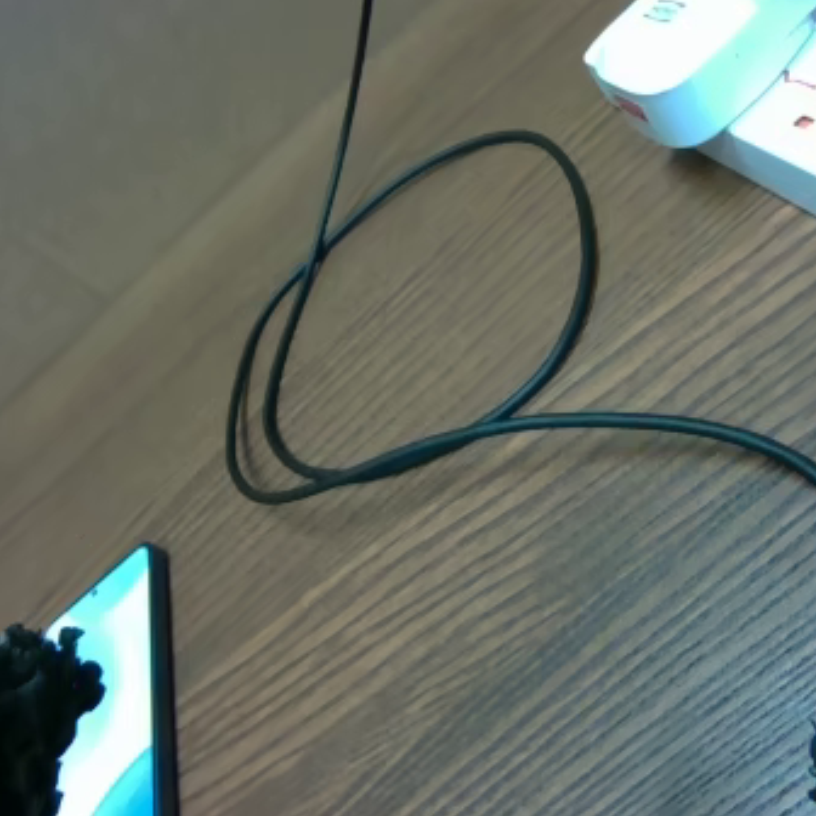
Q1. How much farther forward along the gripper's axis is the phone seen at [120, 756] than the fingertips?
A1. 12.9 cm

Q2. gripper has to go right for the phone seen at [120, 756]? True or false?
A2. false

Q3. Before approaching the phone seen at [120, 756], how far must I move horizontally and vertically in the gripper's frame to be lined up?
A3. left: 12.2 cm and down: 16.8 cm

